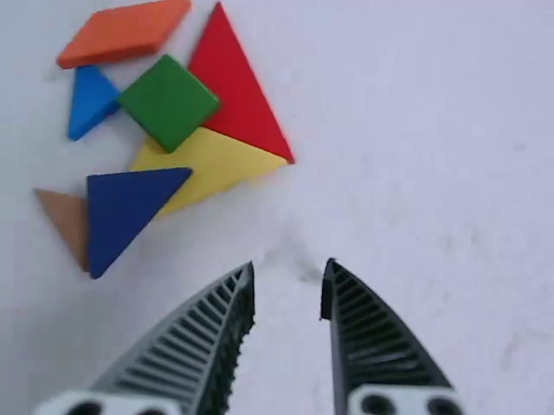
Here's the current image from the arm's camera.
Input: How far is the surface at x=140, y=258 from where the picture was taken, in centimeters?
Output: 18.8
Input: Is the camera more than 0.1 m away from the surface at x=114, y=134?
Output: Yes.
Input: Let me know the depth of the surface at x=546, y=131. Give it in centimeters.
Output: 19.7
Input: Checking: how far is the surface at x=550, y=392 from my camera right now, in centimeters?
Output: 17.6
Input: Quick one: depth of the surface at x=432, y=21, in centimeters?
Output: 20.7
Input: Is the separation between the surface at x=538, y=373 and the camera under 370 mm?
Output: Yes.
